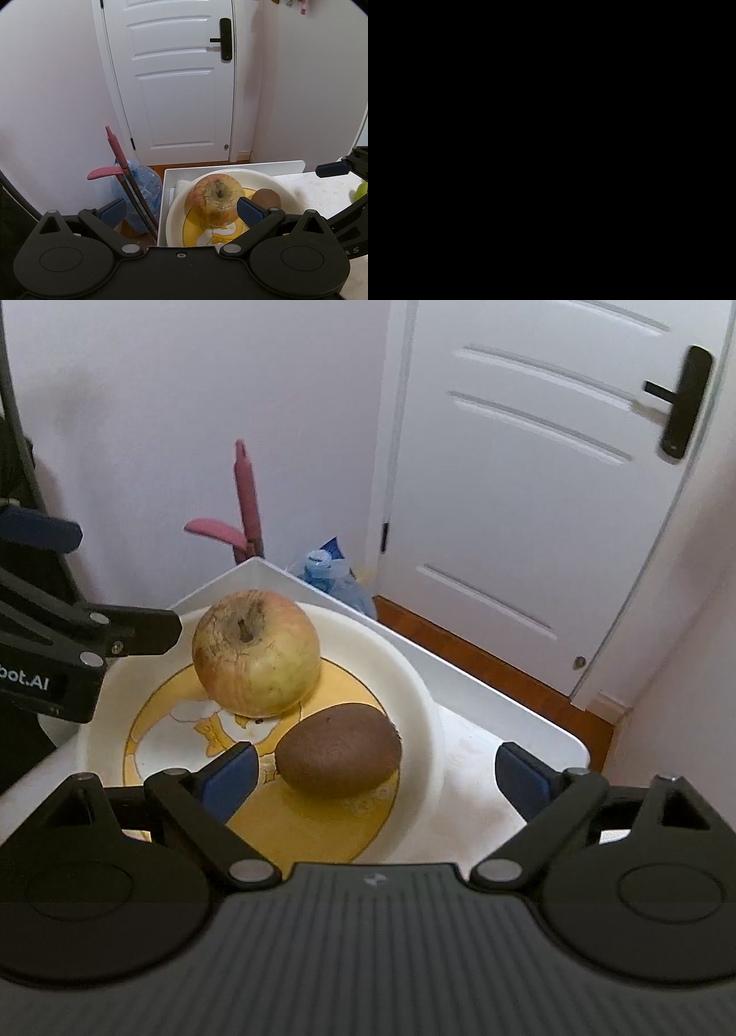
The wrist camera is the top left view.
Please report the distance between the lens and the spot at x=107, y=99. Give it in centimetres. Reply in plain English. Seen from the camera, the spot at x=107, y=99 lies at a depth of 100.1 centimetres.
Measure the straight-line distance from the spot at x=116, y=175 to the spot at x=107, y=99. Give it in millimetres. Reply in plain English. A string stretched from the spot at x=116, y=175 to the spot at x=107, y=99 would measure 787 millimetres.
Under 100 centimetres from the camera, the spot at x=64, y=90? Yes
